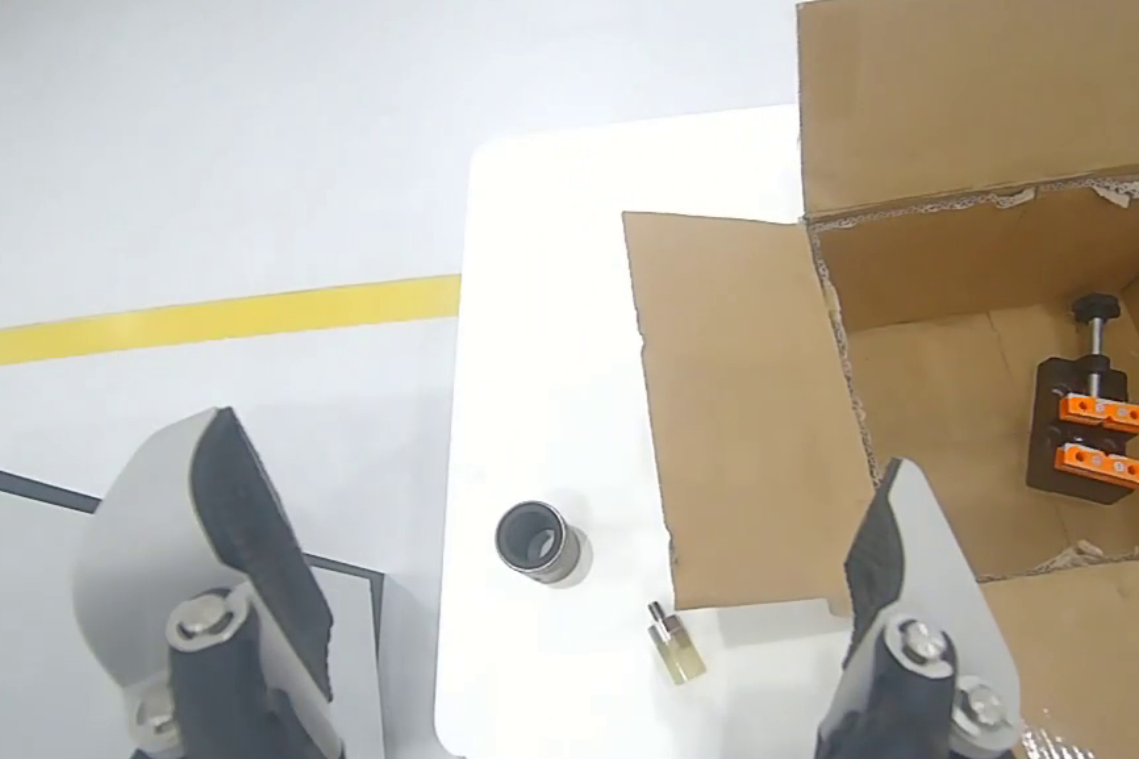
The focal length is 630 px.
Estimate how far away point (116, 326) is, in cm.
138.6
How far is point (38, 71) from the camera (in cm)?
174.8
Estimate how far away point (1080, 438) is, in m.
0.449
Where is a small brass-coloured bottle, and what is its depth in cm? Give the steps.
Position in the image: (670, 637)
Edges: (653, 603), (692, 679)
Size in pixels = √((692 - 653)² + (679 - 603)²) = 85 px
Physical size ≈ 6.2 cm
Depth = focal length · physical size / size in pixels = 630 · 6.2 / 85 = 46.0 cm
